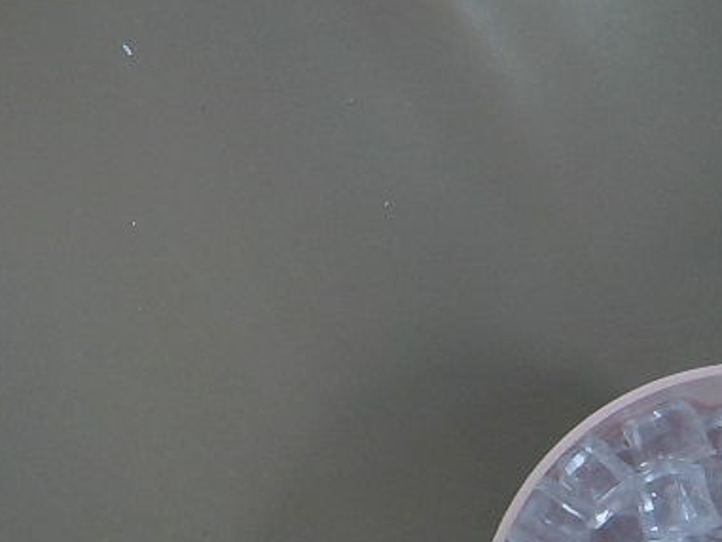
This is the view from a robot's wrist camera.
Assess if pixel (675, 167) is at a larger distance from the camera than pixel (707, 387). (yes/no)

yes

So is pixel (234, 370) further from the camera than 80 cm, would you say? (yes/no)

no

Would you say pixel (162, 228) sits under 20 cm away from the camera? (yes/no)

no

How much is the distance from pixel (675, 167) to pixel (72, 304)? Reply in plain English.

The distance is about 29.9 cm.

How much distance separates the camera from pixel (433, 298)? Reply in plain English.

About 42.1 cm.

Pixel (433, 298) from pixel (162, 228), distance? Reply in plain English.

approx 13.7 cm

